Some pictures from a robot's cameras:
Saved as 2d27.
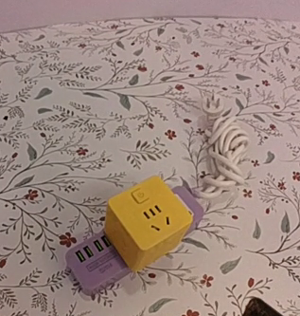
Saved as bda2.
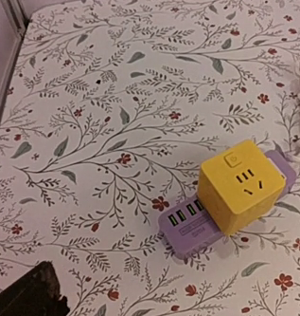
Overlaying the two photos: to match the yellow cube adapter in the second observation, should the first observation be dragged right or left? right
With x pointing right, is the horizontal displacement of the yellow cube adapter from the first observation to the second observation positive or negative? positive
